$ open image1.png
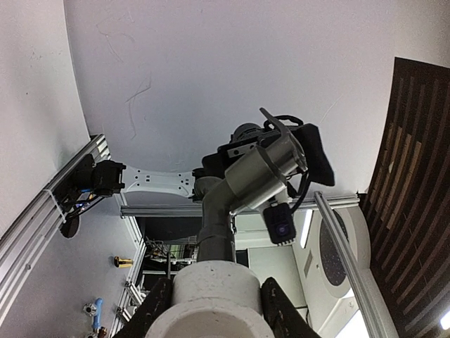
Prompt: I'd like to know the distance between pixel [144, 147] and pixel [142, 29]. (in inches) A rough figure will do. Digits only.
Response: 14

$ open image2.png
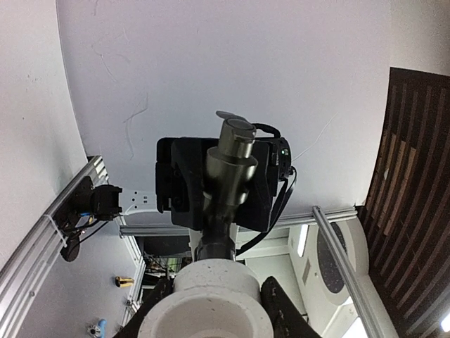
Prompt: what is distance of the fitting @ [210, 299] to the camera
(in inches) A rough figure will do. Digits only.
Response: 3

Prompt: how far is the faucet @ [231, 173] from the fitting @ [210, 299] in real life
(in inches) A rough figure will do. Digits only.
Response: 3

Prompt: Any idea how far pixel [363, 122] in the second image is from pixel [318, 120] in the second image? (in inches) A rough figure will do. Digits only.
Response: 7

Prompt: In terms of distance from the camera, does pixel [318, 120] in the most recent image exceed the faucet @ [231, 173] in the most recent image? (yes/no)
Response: yes

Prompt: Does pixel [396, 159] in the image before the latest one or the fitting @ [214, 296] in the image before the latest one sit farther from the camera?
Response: pixel [396, 159] in the image before the latest one

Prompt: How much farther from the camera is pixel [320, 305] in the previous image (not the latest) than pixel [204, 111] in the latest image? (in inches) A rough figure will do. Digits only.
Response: 119

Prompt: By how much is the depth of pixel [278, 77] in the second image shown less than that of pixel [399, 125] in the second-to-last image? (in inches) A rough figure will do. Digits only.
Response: 46

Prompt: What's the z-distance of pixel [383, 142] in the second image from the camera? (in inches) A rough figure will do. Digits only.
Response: 79

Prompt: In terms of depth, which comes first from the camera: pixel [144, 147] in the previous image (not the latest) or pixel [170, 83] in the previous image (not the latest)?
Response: pixel [170, 83] in the previous image (not the latest)

